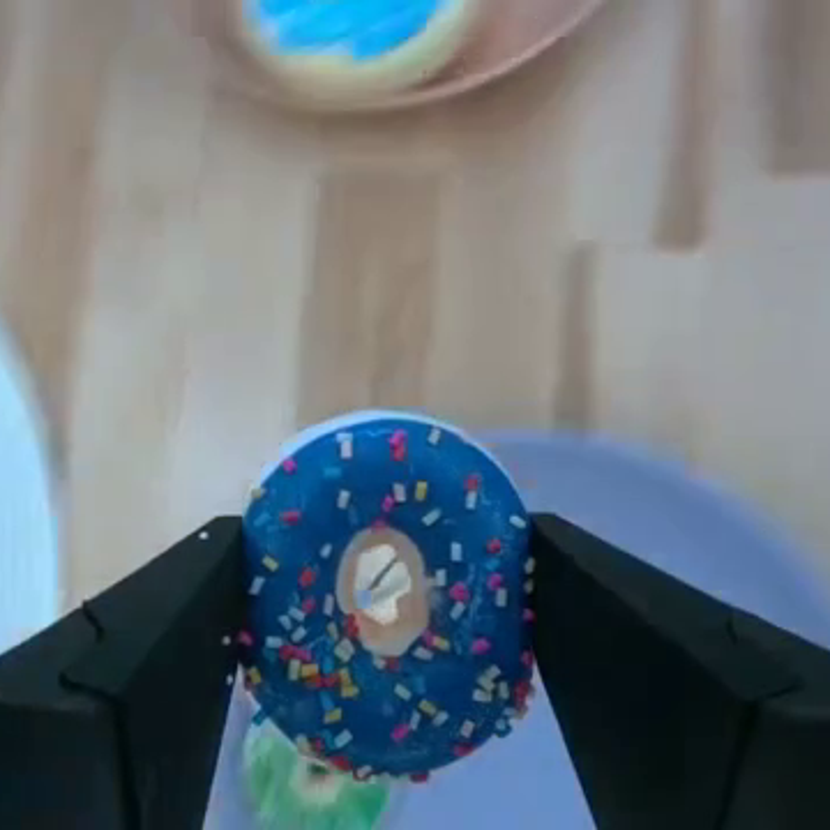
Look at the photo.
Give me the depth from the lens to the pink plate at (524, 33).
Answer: 25.4 cm.
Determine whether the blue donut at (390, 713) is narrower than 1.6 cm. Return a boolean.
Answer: false
